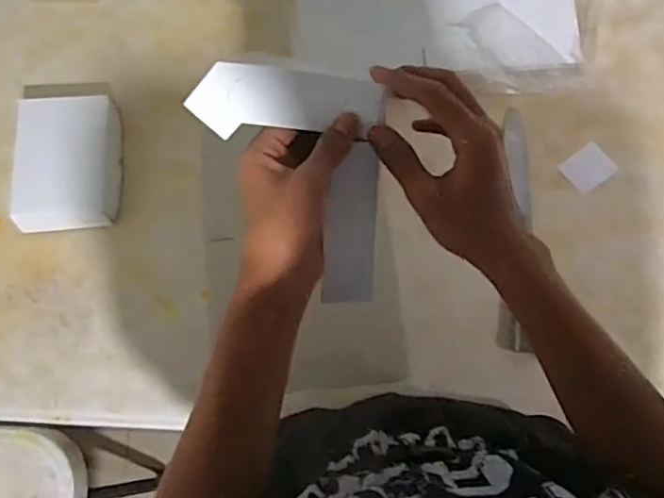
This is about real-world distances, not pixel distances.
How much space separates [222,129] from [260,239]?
0.294ft

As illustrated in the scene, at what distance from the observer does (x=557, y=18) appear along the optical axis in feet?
2.549

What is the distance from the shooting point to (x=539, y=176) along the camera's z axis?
779mm

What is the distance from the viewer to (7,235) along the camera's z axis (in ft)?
2.567

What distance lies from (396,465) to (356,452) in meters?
0.050

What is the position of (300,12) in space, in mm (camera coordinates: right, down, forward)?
(-42, -310, 794)

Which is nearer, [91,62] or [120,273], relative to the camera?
[120,273]

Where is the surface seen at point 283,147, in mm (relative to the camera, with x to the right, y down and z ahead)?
(-35, -73, 435)

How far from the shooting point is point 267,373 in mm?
414

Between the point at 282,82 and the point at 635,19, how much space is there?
62.2 cm

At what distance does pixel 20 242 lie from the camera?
779 millimetres

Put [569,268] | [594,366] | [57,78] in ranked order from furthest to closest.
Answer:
1. [57,78]
2. [569,268]
3. [594,366]

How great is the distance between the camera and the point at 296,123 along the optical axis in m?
0.430

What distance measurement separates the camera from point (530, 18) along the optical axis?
30.63 inches

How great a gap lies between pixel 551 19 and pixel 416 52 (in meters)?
0.172

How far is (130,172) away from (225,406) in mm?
484

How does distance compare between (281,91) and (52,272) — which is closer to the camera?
(281,91)

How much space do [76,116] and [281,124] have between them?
17.81 inches

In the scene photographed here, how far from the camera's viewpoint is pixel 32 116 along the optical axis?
2.498ft

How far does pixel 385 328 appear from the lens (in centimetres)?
75.7

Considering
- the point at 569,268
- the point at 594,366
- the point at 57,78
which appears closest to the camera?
the point at 594,366

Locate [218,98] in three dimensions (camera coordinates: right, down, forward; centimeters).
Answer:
(-8.0, -10.6, 42.6)

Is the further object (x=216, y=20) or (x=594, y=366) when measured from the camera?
(x=216, y=20)
